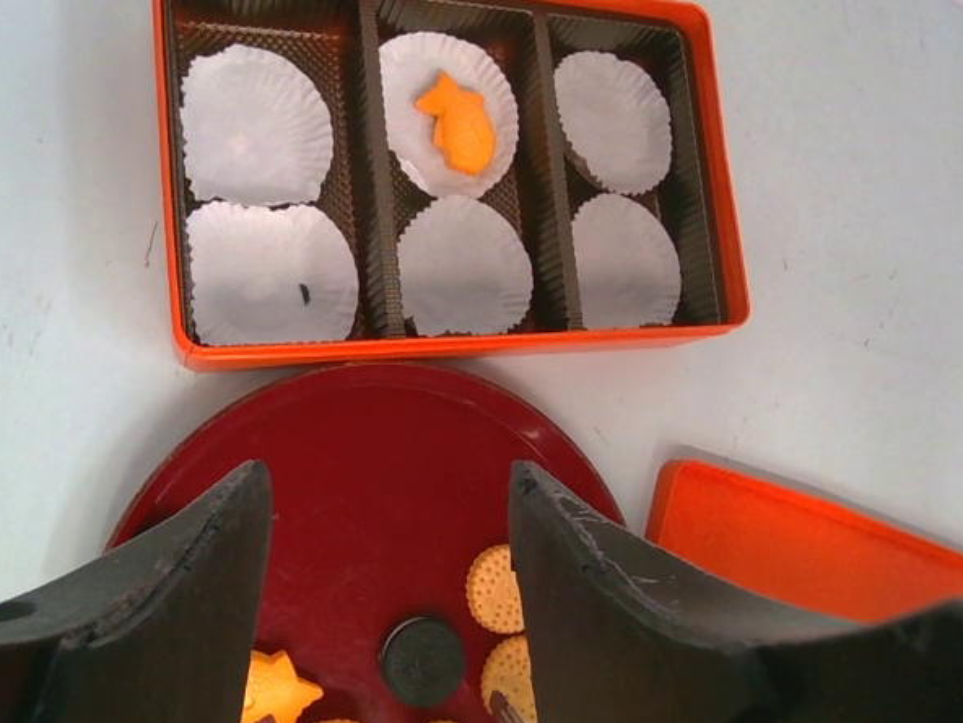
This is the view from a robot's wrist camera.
Given the location of the white liner @ (418, 69), the move that brings the dark red plate @ (353, 440) there in camera terms is 1 in to the right, 9 in up and 1 in forward.
In the image, the sideways direction toward the orange box @ (443, 346) for the gripper is right.
For the white liner @ (418, 69) versus the orange box @ (443, 346) in the camera frame, the vertical direction is up.
The white liner @ (418, 69) is offset from the cookies @ (495, 588), in the camera's directions, by 2 in to the left, 12 in up and 1 in forward.
